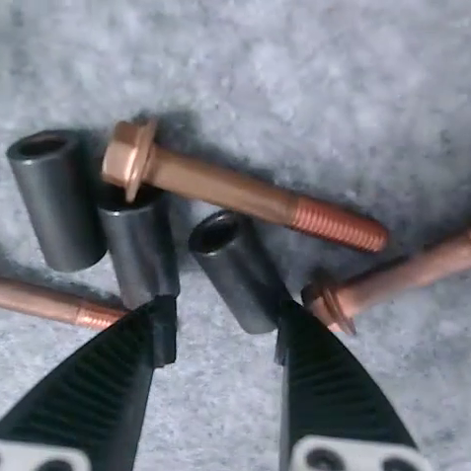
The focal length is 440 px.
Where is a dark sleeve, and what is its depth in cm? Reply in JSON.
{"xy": [239, 269], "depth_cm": 11.7}
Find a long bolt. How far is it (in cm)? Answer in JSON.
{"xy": [233, 198], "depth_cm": 11.1}
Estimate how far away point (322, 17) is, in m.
0.096
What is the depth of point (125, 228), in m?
0.112
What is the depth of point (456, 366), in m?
0.150
